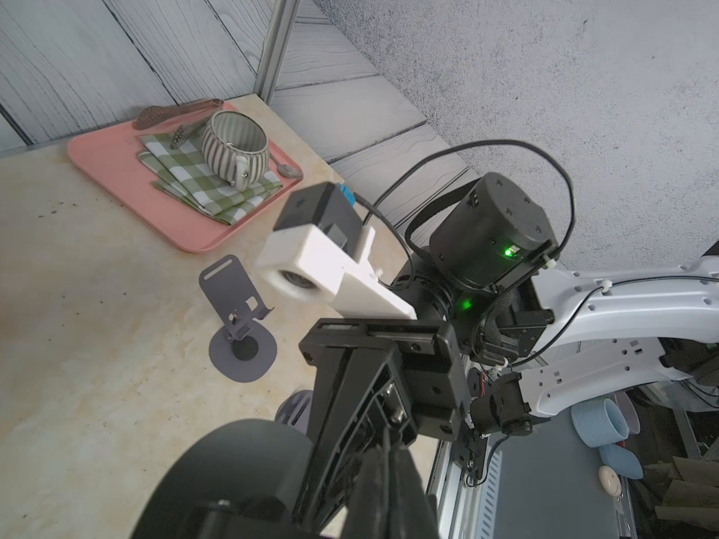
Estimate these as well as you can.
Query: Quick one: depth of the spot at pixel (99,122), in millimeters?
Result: 485
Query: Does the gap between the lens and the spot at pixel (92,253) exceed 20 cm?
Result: Yes.
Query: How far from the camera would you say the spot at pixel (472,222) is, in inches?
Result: 7
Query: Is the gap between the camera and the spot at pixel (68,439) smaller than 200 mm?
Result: No.
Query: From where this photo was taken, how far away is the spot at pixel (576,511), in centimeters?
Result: 58
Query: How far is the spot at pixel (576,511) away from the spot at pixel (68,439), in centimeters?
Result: 85
